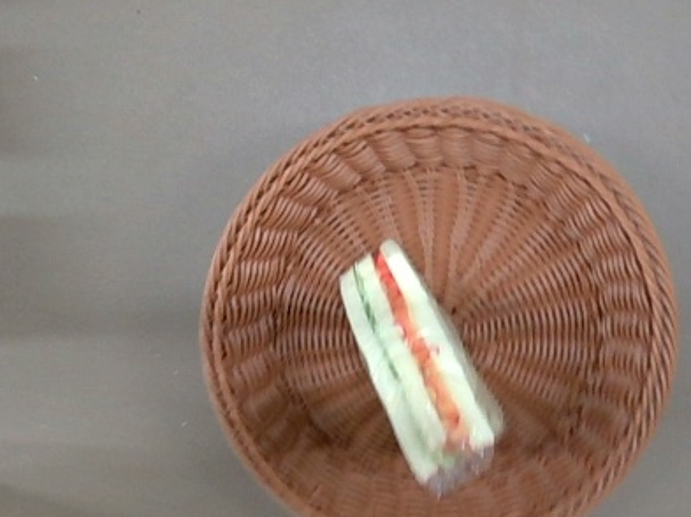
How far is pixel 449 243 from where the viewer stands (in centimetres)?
44.7

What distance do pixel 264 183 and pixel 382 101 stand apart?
0.337 ft

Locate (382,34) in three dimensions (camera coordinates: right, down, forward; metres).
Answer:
(0.025, -0.144, 0.454)

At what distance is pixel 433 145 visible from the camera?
422mm

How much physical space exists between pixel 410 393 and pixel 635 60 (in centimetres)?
26.2

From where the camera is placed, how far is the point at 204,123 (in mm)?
473

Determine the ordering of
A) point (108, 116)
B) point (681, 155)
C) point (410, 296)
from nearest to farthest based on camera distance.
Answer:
point (410, 296)
point (681, 155)
point (108, 116)

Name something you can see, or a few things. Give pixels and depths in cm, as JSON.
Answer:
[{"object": "basket", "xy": [579, 222], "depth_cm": 42.6}, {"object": "sandwich", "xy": [417, 364], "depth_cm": 37.8}]

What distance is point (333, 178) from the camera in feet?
1.428

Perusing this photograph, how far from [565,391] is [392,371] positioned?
0.142 meters

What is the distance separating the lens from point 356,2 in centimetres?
45.4

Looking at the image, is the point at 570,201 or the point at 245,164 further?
the point at 245,164

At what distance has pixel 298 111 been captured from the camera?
465 millimetres

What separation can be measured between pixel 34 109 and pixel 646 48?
0.406 metres

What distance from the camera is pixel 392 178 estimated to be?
0.450 m

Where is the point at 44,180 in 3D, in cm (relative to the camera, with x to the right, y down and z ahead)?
(-20.4, -5.2, 49.0)

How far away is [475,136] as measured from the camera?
1.337ft

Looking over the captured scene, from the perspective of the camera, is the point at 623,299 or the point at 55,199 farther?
the point at 55,199
